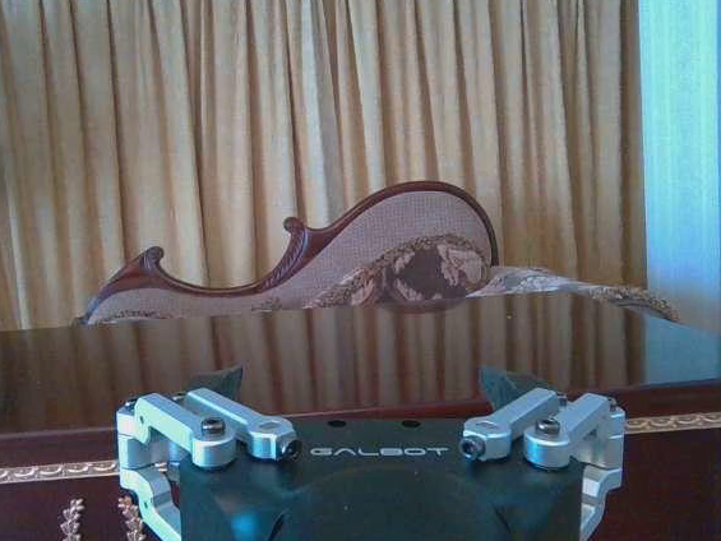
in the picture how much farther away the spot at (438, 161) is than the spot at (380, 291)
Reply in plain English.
by 83 centimeters
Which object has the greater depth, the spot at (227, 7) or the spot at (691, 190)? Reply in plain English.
The spot at (227, 7) sits farther back.
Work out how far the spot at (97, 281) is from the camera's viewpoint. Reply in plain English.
It's 245 centimeters away.
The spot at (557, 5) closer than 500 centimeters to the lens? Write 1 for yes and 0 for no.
1
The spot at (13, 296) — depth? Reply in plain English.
242 centimeters or so.
